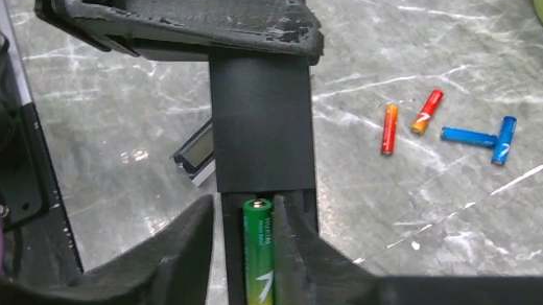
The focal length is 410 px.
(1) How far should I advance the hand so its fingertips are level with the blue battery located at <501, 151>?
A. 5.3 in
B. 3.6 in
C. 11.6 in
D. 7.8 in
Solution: A
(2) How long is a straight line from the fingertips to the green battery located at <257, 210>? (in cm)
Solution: 0.6 cm
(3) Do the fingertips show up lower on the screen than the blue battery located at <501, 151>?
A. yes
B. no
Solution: A
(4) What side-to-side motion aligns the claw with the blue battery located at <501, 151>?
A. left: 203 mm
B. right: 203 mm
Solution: B
